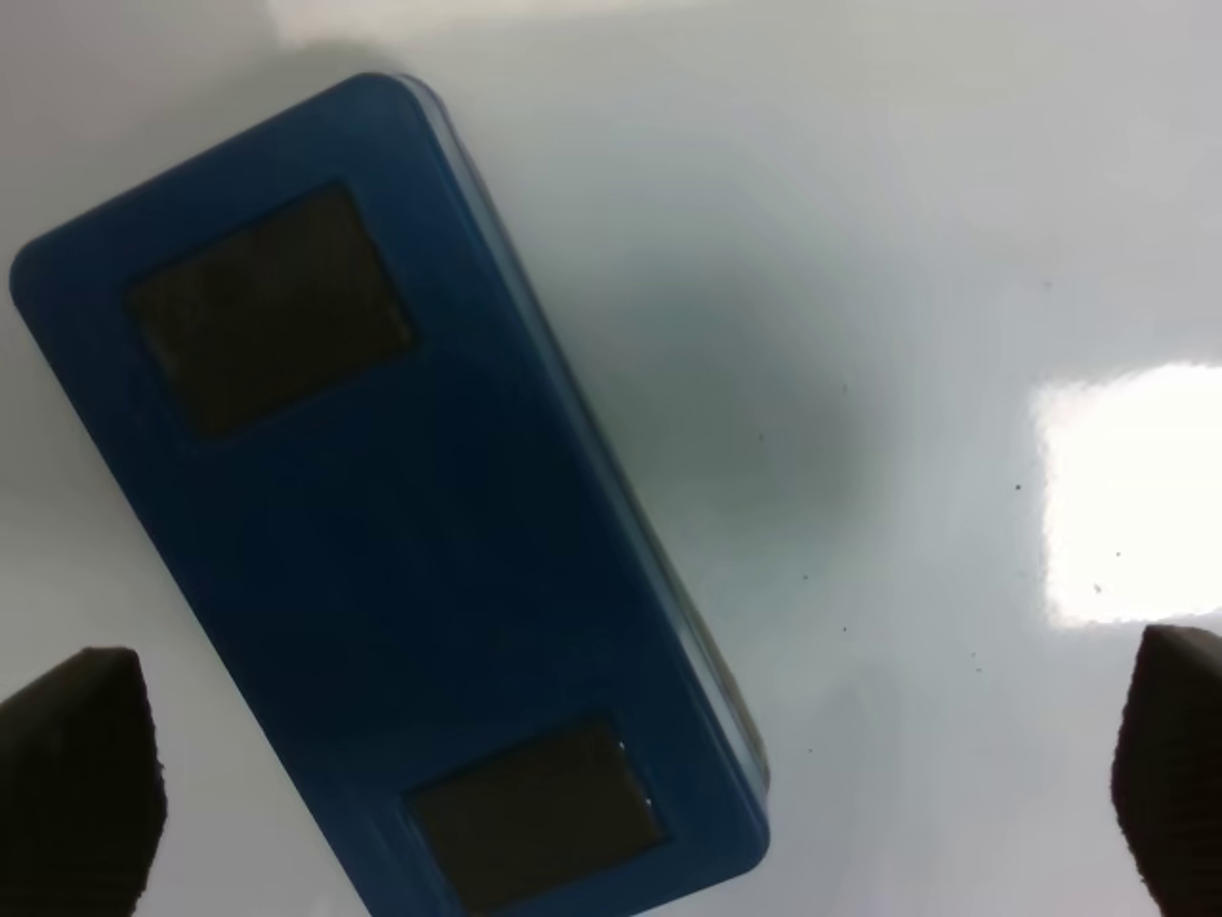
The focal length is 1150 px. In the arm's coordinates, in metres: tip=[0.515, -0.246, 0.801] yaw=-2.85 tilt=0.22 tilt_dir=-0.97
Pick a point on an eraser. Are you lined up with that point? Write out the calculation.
Eraser: pixel (394, 495)
Spot straight below the gripper: (657, 666)
Offset right in the picture ≈ -0.034 m
Offset up in the picture ≈ 0.022 m
Picture right, in the arm's axes = (cos(yaw), sin(yaw)) = (cos(-2.85), sin(-2.85)) = (-0.958, -0.287)
Picture up, in the arm's axes = (-sin(yaw), cos(yaw)) = (0.287, -0.958)
Move = offset right * picture right + offset up * picture up = -0.034 * (-0.958, -0.287) + 0.022 * (0.287, -0.958) = (0.039, -0.011) m
New position = tip + move = (0.515, -0.246) + (0.039, -0.011) = (0.554, -0.257) m
Length of the move = sqrt(0.039^2 + (-0.011)^2) = 0.041 m
Lined up (within 0.02 m)? 0.041 >= 0.02, so no
